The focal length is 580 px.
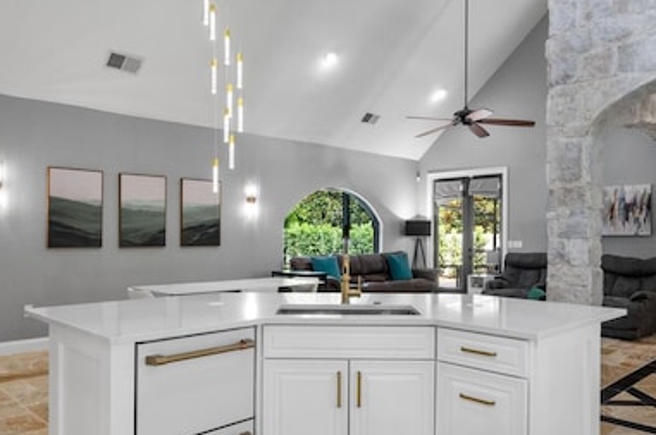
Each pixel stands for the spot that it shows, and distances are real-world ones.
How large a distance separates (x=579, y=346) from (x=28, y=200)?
525 cm

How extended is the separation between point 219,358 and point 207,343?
0.09 meters

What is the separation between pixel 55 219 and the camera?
591cm

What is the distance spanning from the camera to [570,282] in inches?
163

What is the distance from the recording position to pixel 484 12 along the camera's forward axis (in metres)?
8.02

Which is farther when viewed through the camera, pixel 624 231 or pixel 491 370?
pixel 624 231

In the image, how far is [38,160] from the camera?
582 cm

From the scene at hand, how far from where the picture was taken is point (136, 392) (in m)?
2.16

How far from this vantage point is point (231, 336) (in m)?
2.47

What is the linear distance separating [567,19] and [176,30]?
368 centimetres

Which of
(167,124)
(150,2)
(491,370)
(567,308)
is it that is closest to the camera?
(491,370)

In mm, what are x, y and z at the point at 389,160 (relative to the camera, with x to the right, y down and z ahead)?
(1055, -964, 9922)

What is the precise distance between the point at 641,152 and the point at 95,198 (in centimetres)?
695

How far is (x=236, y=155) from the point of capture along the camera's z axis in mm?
7594

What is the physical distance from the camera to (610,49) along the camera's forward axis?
13.2 ft

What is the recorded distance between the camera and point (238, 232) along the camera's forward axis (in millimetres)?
7628

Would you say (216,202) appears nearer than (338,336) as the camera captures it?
No

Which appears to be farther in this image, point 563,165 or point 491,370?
point 563,165

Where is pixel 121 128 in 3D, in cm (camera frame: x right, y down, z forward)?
(-229, -99, 645)

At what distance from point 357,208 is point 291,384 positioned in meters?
7.47

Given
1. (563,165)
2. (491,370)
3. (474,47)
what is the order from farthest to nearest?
(474,47) > (563,165) > (491,370)

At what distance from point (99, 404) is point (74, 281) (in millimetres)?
4297

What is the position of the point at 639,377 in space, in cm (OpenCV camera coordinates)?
(269, 139, 500)
